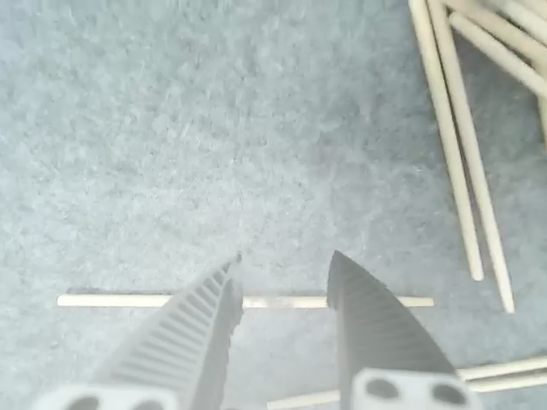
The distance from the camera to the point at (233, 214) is 0.186m.
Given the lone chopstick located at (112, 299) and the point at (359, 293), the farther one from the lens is the lone chopstick located at (112, 299).
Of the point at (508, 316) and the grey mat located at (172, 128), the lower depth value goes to the grey mat located at (172, 128).
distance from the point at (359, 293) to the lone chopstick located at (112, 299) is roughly 0.145m
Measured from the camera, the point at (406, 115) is 0.168m away.
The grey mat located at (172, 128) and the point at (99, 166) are 0.038m apart.
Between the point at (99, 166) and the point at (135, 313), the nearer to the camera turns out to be the point at (99, 166).
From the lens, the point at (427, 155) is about 0.176m away.
